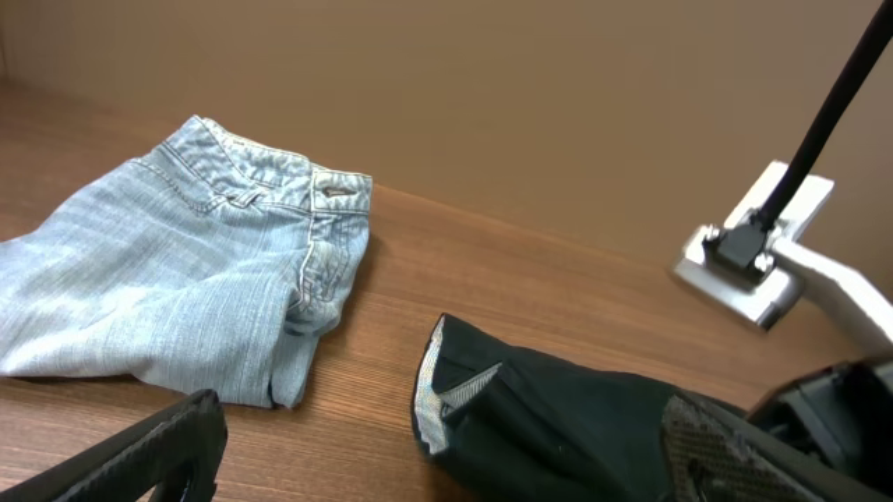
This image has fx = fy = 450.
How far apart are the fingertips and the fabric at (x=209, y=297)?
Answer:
217 millimeters.
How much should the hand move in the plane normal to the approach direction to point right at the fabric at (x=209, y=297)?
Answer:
138 millimeters left, 67 millimeters down.
